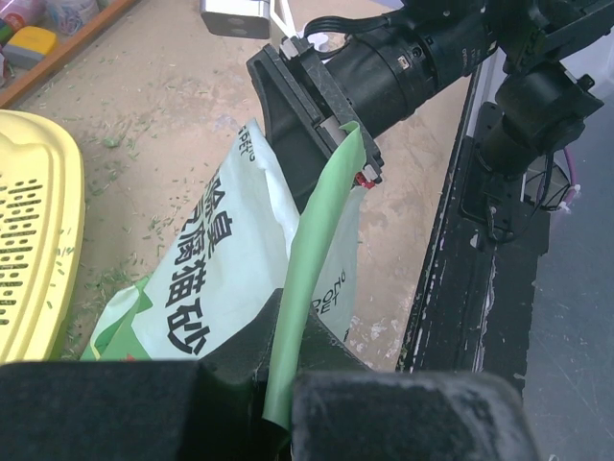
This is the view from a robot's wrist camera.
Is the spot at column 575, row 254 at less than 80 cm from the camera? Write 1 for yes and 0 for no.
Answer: 1
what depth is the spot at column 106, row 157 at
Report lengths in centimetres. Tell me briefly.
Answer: Looks like 41.4 cm.
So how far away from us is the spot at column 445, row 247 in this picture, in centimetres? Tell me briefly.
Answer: Looks like 42.2 cm.
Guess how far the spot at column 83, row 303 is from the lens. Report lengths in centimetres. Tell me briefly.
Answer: Maybe 34.3 cm.
